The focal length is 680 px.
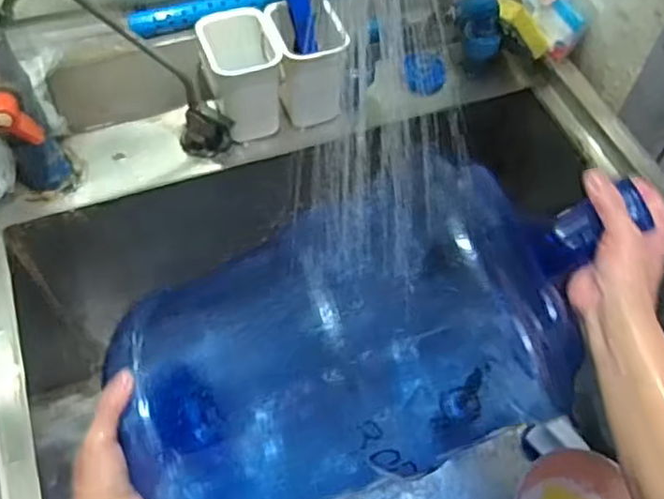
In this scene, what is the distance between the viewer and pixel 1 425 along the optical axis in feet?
1.928

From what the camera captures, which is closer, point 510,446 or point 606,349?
point 606,349

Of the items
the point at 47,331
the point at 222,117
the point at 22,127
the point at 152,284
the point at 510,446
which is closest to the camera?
the point at 22,127

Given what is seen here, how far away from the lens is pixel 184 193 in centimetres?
112.2

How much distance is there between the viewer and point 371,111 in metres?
0.774

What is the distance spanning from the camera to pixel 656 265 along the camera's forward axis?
0.517 m

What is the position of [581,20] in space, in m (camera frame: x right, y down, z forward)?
(0.286, -0.263, 0.747)

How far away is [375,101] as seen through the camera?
76.7 centimetres

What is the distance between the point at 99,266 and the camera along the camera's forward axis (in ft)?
3.440

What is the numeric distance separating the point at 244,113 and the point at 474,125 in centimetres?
32.7

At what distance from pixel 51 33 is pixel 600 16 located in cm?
61.0

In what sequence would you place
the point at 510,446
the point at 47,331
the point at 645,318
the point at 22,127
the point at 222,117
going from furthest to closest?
the point at 510,446 → the point at 47,331 → the point at 222,117 → the point at 22,127 → the point at 645,318

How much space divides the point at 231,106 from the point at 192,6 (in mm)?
131

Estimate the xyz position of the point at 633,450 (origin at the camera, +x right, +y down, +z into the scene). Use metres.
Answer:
(0.209, 0.139, 0.465)

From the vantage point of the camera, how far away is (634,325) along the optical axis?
0.487 m

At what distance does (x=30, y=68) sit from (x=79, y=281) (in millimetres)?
421

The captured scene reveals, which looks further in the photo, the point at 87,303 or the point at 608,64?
the point at 87,303

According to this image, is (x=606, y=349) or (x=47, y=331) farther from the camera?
(x=47, y=331)

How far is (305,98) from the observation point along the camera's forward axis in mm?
751

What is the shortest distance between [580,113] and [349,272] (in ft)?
1.376

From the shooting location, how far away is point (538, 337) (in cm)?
56.9

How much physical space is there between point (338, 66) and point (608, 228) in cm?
34.5

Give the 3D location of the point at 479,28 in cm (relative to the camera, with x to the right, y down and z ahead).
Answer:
(16.9, -25.3, 75.4)
